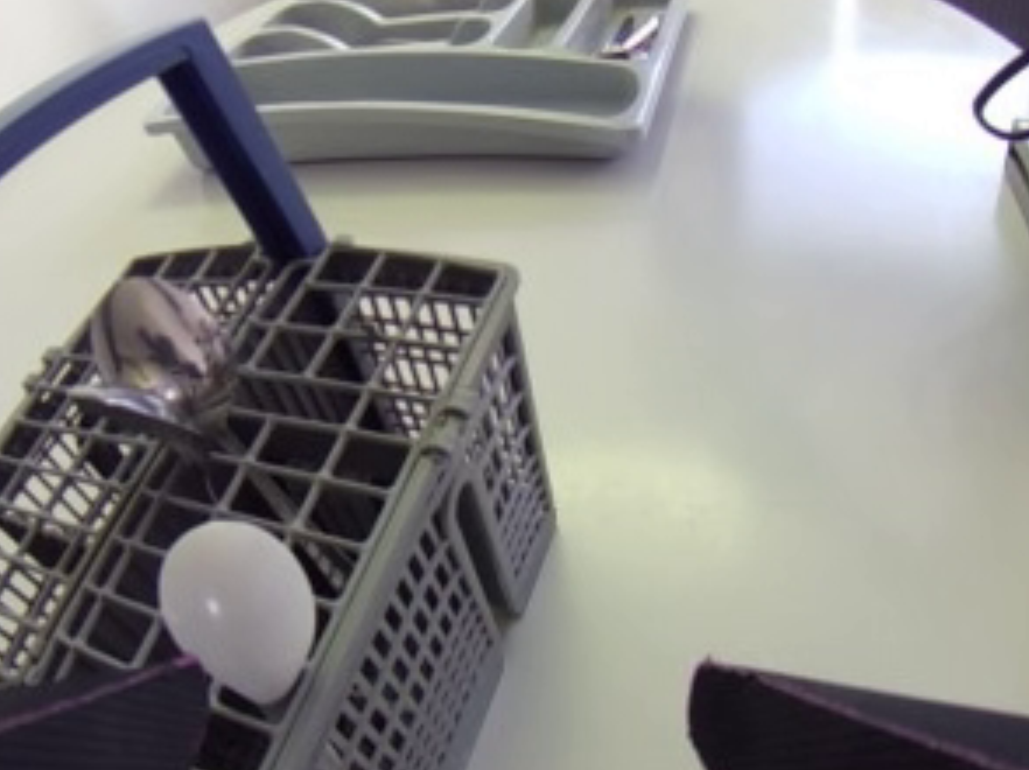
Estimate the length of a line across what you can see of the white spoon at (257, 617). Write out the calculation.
True span ≈ 3.2 cm
Opposite edges: (164, 555), (310, 652)
Apparent span = √((310 − 164)² + (652 − 555)²) = 175 px
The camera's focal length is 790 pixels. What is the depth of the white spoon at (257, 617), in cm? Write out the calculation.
Depth = focal length × true span / apparent span = 790 × 3.2 / 175 = 14.4 cm
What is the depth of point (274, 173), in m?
0.211
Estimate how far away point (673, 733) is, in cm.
24.4
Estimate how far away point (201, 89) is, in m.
0.180
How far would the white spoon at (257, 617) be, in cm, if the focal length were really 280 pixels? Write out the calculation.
Depth = focal length × true span / apparent span = 280 × 3.2 / 175 = 5.1 cm
